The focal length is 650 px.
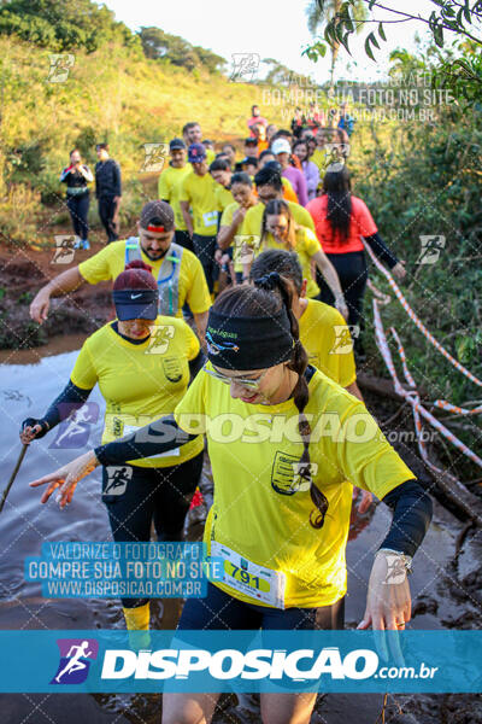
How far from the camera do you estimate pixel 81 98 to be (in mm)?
19812

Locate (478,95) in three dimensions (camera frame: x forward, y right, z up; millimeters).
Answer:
(2934, 1072, 1197)

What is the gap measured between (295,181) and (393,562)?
26.0 ft

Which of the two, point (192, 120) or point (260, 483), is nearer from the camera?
point (260, 483)

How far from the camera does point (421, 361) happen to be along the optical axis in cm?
668

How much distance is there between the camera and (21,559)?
16.0 feet

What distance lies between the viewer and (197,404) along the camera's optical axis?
2.56 meters

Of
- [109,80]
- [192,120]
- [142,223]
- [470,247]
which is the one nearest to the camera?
[142,223]

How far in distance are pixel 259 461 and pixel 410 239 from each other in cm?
719

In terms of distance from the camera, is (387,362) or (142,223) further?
(387,362)

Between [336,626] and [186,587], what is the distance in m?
2.10

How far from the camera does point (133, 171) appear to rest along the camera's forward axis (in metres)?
19.1

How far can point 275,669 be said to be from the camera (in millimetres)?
2262

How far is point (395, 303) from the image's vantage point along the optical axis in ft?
25.0

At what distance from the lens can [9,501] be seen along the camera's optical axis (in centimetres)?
569

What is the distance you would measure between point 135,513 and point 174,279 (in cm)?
192

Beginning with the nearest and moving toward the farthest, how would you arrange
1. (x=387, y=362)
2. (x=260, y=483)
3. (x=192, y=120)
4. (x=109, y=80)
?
(x=260, y=483)
(x=387, y=362)
(x=109, y=80)
(x=192, y=120)

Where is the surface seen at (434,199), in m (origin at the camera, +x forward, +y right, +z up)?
(8.45, 2.51, 2.10)

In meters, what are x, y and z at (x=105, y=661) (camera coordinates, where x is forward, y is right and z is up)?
(3.94, -0.82, -1.81)

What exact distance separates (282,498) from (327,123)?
12.2 m

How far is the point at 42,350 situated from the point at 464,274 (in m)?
6.10

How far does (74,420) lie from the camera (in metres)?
7.57

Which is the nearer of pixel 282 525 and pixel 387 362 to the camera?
pixel 282 525
